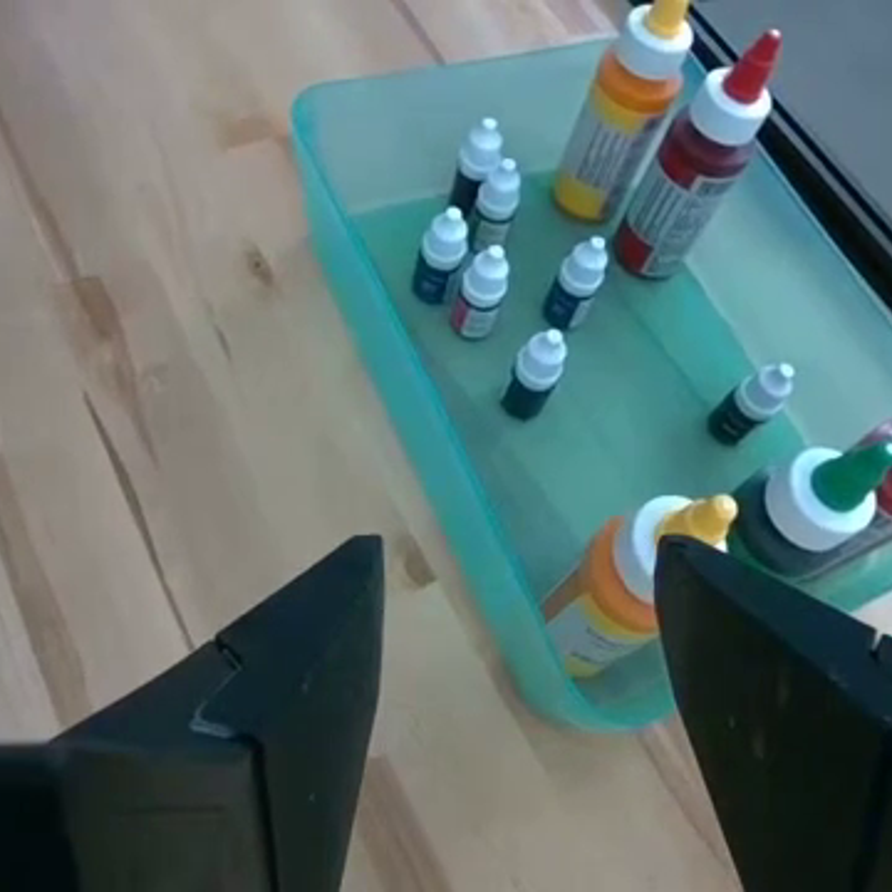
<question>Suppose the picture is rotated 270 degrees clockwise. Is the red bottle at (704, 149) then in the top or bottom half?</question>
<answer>top</answer>
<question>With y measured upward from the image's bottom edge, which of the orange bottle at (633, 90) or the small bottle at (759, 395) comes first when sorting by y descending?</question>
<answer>the orange bottle</answer>
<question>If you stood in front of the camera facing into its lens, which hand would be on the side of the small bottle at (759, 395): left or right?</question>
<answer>left</answer>
